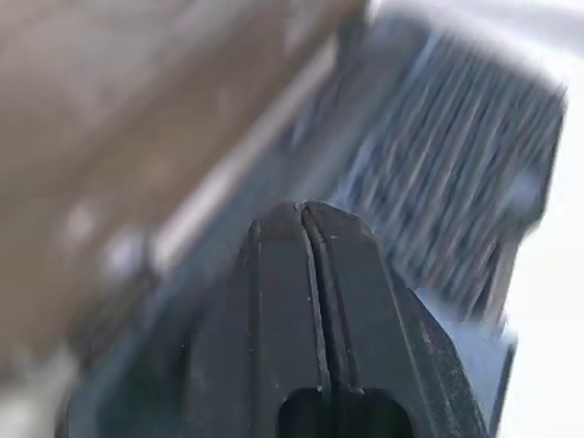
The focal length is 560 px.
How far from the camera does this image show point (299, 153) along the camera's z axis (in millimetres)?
183

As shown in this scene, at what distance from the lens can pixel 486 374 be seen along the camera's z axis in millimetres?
145

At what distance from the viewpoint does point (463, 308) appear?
163 mm

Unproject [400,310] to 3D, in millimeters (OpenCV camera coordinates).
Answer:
(13, 11, 68)

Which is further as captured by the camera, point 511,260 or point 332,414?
point 511,260

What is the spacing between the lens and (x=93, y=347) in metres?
0.130

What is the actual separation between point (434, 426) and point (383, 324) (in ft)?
0.041

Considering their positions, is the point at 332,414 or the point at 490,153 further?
the point at 490,153

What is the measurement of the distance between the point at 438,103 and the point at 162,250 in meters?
0.126

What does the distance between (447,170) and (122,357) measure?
0.126m

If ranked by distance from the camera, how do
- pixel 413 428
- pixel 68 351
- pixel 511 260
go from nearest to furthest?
pixel 413 428
pixel 68 351
pixel 511 260

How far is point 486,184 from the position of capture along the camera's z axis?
19.9 centimetres

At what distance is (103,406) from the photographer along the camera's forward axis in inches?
4.81

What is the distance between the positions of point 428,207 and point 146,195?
90mm

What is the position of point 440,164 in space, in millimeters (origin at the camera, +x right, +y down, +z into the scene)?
(52, -19, 198)

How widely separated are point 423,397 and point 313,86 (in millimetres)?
162

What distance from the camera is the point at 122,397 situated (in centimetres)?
12.4

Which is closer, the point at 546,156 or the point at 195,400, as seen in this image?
the point at 195,400

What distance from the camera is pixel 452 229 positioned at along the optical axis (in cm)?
18.1

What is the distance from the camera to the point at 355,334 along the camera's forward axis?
0.064 m

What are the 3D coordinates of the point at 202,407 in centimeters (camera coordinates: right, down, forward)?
(-0.9, 1.9, 5.7)

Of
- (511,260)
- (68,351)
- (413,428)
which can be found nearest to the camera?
(413,428)

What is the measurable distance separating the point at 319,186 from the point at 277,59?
0.057 metres
